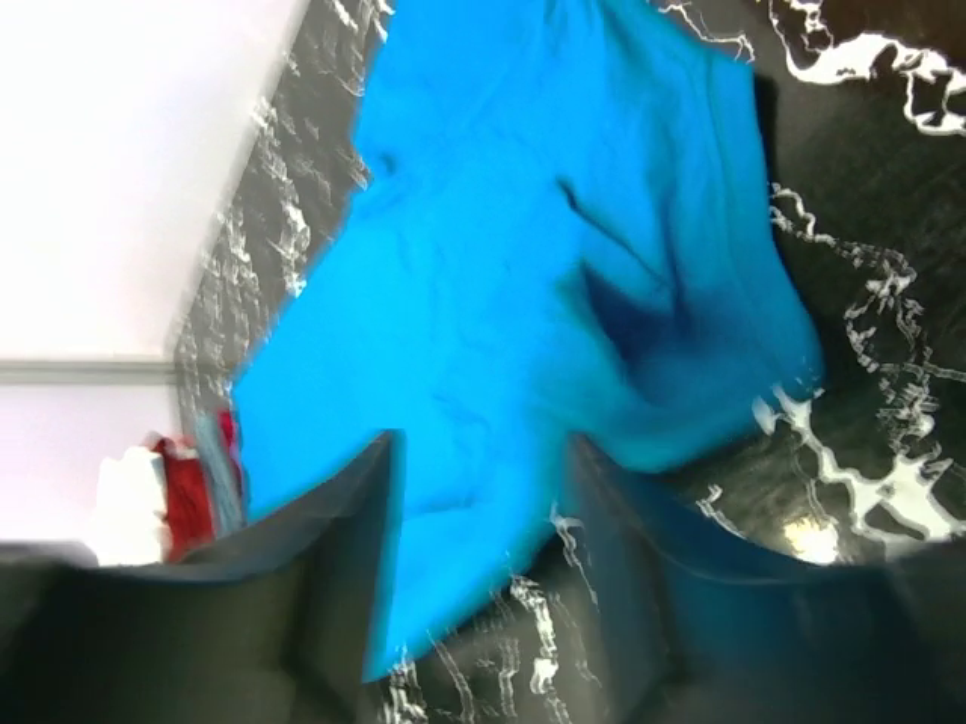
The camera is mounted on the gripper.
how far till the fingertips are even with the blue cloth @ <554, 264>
149 mm

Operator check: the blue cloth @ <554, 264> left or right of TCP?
right

